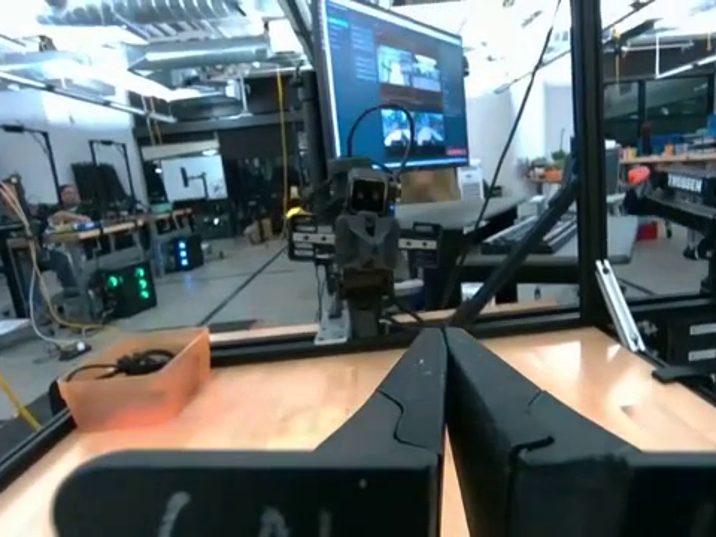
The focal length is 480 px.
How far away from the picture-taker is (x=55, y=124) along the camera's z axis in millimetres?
5205

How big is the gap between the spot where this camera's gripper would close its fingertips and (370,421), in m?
0.05

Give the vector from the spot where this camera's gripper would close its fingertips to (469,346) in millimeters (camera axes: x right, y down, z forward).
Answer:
(4, -5, -15)

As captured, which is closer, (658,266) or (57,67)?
(658,266)

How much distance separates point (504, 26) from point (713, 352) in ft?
15.86

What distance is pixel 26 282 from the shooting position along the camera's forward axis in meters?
4.31

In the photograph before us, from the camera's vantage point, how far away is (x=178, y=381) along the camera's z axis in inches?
24.34

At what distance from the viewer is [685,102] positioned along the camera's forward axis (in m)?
5.06

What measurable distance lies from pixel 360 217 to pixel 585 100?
39.9 cm

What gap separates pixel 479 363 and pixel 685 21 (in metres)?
6.46

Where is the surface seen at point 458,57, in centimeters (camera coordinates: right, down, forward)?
(33.0, -68.8, 155.6)

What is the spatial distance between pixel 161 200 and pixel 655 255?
558.0 cm

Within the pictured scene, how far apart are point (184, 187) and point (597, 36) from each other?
226.28 inches

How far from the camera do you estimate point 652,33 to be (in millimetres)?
4920

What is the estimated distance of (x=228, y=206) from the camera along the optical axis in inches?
241.52

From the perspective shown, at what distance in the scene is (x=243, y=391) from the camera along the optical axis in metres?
0.66

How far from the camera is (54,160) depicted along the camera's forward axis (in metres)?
5.12

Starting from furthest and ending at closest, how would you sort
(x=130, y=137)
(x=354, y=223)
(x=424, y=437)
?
(x=130, y=137) > (x=354, y=223) > (x=424, y=437)

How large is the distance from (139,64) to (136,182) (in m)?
1.29

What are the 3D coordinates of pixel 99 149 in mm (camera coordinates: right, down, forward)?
(-2834, -1301, 5505)

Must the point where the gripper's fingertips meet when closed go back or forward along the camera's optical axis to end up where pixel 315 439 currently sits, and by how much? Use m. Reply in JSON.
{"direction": "forward", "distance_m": 0.403}

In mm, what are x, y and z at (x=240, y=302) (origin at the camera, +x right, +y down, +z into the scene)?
(-1099, 321, 4666)

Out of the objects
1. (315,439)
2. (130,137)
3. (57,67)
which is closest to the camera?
(315,439)

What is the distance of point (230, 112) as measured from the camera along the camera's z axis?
5937 mm

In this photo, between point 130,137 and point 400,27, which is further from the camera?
point 130,137

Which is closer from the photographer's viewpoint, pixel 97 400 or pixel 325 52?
pixel 97 400

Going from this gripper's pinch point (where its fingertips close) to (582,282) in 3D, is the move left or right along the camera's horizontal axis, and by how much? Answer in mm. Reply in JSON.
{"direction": "right", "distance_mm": 337}
